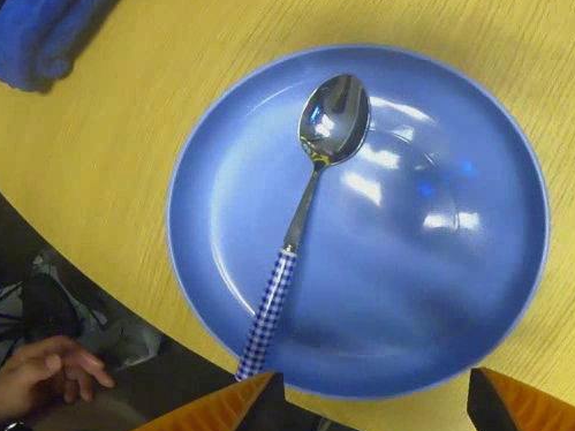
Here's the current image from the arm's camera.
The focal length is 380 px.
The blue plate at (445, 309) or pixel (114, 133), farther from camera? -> pixel (114, 133)
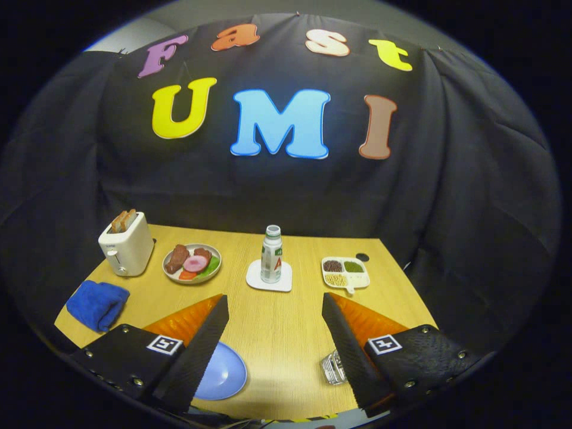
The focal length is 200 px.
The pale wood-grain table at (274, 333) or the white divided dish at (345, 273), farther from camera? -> the white divided dish
